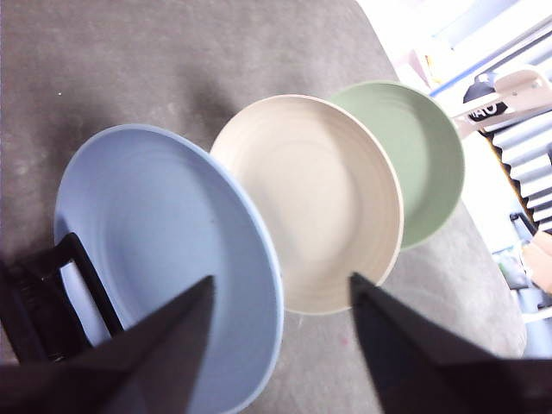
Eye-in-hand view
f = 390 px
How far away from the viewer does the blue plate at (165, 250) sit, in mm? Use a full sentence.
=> The blue plate at (165, 250) appears at a camera distance of 279 mm.
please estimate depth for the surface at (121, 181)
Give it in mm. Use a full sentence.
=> Measured from the camera, the surface at (121, 181) is 275 mm away.
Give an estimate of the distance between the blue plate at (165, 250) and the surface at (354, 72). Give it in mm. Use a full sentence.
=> The straight-line distance between the blue plate at (165, 250) and the surface at (354, 72) is 567 mm.
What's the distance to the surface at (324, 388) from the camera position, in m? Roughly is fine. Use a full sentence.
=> The surface at (324, 388) has a depth from the camera of 0.45 m.
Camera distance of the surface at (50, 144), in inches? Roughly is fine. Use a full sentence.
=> The surface at (50, 144) has a depth from the camera of 14 in.
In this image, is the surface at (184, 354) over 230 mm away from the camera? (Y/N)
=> N
